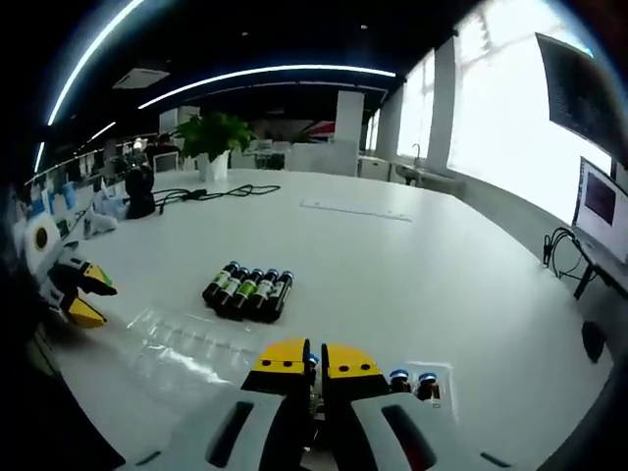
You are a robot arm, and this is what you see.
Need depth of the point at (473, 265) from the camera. Looks like 32.3 centimeters.
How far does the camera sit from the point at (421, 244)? Somewhere near 38.4 centimeters.
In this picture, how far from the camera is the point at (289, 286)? It's roughly 22.8 centimeters from the lens.
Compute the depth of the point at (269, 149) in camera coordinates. Depth: 389.4 centimeters.
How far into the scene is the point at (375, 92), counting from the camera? 433.3 centimeters.
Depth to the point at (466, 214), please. About 67.4 centimeters from the camera.
